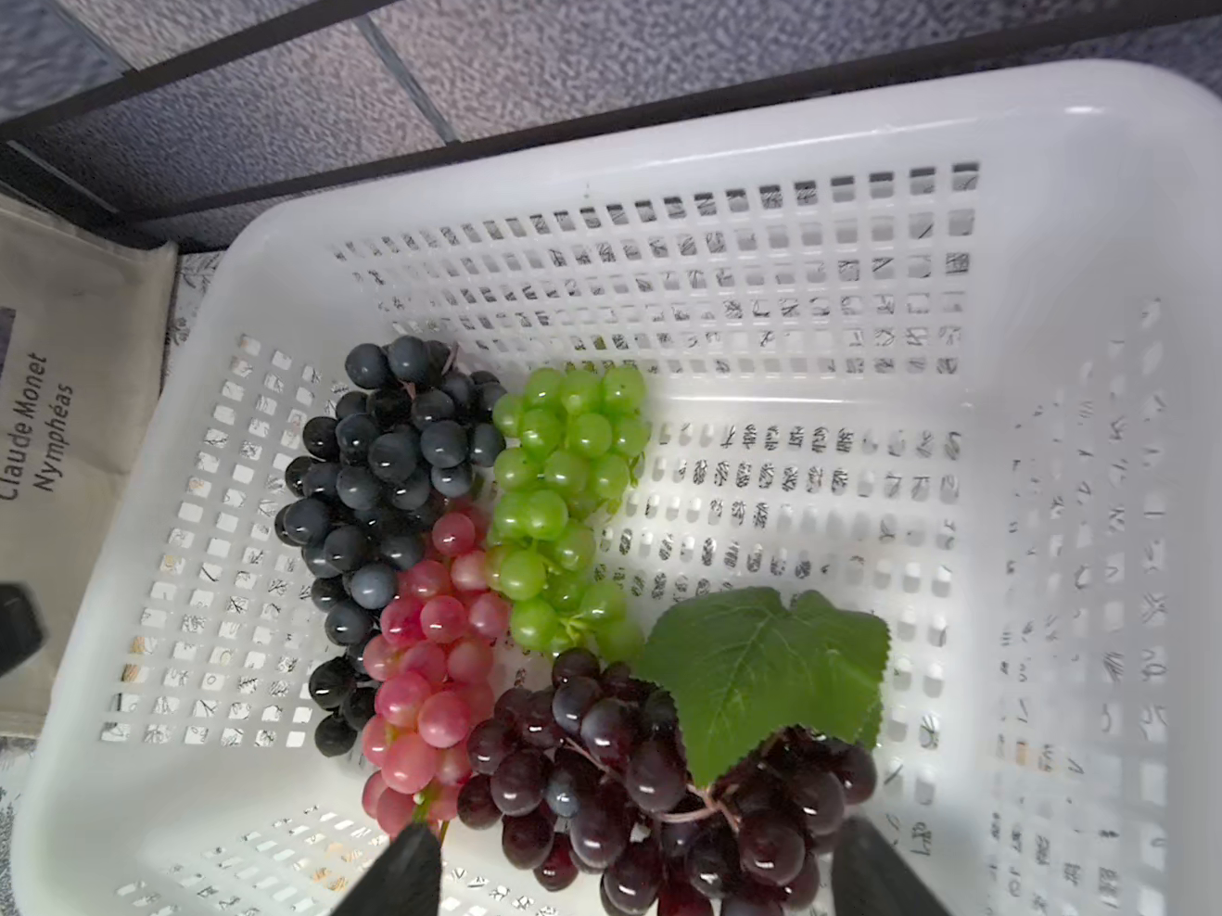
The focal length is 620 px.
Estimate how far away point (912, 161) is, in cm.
17.8
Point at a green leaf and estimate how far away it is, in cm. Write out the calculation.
Pixel: (758, 667)
Edge pixels: (674, 698), (888, 646)
Size in pixels = sqrt((888 - 674)^2 + (698 - 646)^2) = 220 px
True size: about 6.3 cm
Distance from the camera = focal length * true size / size in pixels = 620 * 6.3 / 220 = 17.8 cm
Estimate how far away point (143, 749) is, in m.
0.245
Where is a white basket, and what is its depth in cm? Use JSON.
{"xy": [949, 324], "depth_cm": 22.0}
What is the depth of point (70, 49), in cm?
35.8
